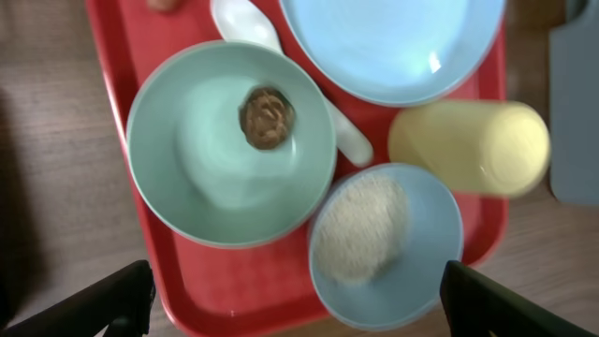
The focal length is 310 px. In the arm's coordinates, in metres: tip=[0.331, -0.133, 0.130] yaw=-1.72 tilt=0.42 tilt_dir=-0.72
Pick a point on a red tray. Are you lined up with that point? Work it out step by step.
Red tray: pixel (236, 293)
Going straight down, the gripper lands at: (256, 195)
Error right in the image ≈ -0.015 m
Error up in the image ≈ -0.079 m
Image right, in the arm's axes = (cos(yaw), sin(yaw)) = (cos(-1.72), sin(-1.72)) = (-0.149, -0.989)
Image up, in the arm's axes = (-sin(yaw), cos(yaw)) = (0.989, -0.149)
Move = error right × image right + error up × image up = -0.015 × (-0.149, -0.989) + (-0.079) × (0.989, -0.149) = (-0.076, 0.027) m
New position = tip + move = (0.331, -0.133) + (-0.076, 0.027) = (0.255, -0.106) m
Length of the move = √((-0.076)² + 0.027²) = 0.081 m
Lined up (within 0.02 m)? 0.081 ≥ 0.02, so no
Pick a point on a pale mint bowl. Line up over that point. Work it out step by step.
Pale mint bowl: pixel (231, 193)
Going straight down, the gripper lands at: (256, 195)
Error right in the image ≈ -0.018 m
Error up in the image ≈ 0.001 m
Image right, in the arm's axes = (cos(yaw), sin(yaw)) = (cos(-1.72), sin(-1.72)) = (-0.149, -0.989)
Image up, in the arm's axes = (-sin(yaw), cos(yaw)) = (0.989, -0.149)
Move = error right × image right + error up × image up = -0.018 × (-0.149, -0.989) + 0.001 × (0.989, -0.149) = (0.004, 0.018) m
New position = tip + move = (0.331, -0.133) + (0.004, 0.018) = (0.335, -0.115) m
Length of the move = √(0.004² + 0.018²) = 0.018 m
Lined up already (within 0.02 m)? 0.018 < 0.02, so yes
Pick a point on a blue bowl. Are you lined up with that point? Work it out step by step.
Blue bowl: pixel (398, 50)
Going straight down, the gripper lands at: (256, 195)
Error right in the image ≈ 0.111 m
Error up in the image ≈ 0.113 m
Image right, in the arm's axes = (cos(yaw), sin(yaw)) = (cos(-1.72), sin(-1.72)) = (-0.149, -0.989)
Image up, in the arm's axes = (-sin(yaw), cos(yaw)) = (0.989, -0.149)
Move = error right × image right + error up × image up = 0.111 × (-0.149, -0.989) + 0.113 × (0.989, -0.149) = (0.095, -0.127) m
New position = tip + move = (0.331, -0.133) + (0.095, -0.127) = (0.426, -0.260) m
Length of the move = √(0.095² + (-0.127)²) = 0.159 m
Lined up (within 0.02 m)? 0.159 ≥ 0.02, so no
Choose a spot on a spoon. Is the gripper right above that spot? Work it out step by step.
Spoon: pixel (244, 24)
Going straight down, the gripper lands at: (256, 195)
Error right in the image ≈ -0.009 m
Error up in the image ≈ 0.118 m
Image right, in the arm's axes = (cos(yaw), sin(yaw)) = (cos(-1.72), sin(-1.72)) = (-0.149, -0.989)
Image up, in the arm's axes = (-sin(yaw), cos(yaw)) = (0.989, -0.149)
Move = error right × image right + error up × image up = -0.009 × (-0.149, -0.989) + 0.118 × (0.989, -0.149) = (0.118, -0.009) m
New position = tip + move = (0.331, -0.133) + (0.118, -0.009) = (0.449, -0.142) m
Length of the move = √(0.118² + (-0.009)²) = 0.118 m
Lined up (within 0.02 m)? 0.118 ≥ 0.02, so no
